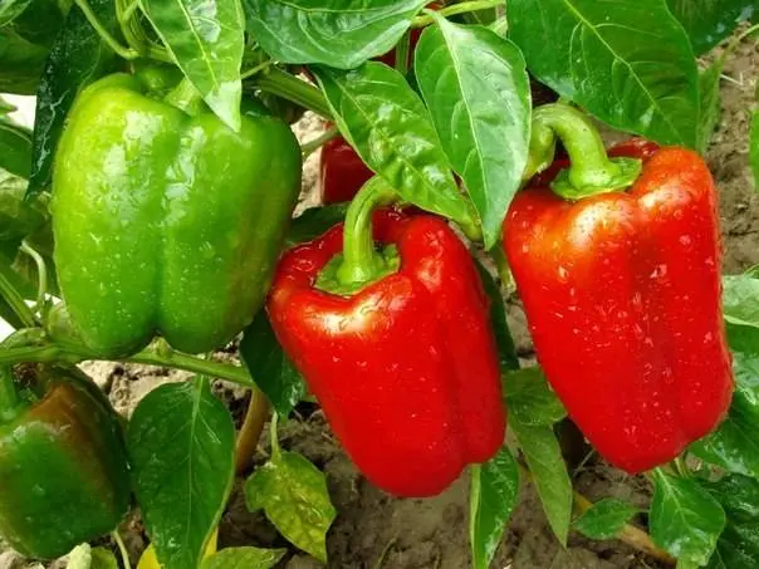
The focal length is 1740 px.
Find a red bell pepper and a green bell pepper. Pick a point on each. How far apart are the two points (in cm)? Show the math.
Red bell pepper: pixel (625, 294), depth ≈ 56.2 cm
Green bell pepper: pixel (167, 215), depth ≈ 56.5 cm
Difference across the image ≈ 15.0 cm
Depth difference = 56.5 − 56.2 = 0.3 cm
Straight-line distance = √(difference across the image² + depth difference²) = √(15.0² + 0.3²) = 15.0 cm
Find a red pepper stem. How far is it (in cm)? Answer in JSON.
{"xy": [584, 155], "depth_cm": 56.1}
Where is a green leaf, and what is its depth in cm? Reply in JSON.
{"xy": [478, 112], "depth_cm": 52.0}
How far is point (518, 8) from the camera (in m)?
0.54
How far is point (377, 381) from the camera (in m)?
0.59
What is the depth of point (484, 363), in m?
0.61
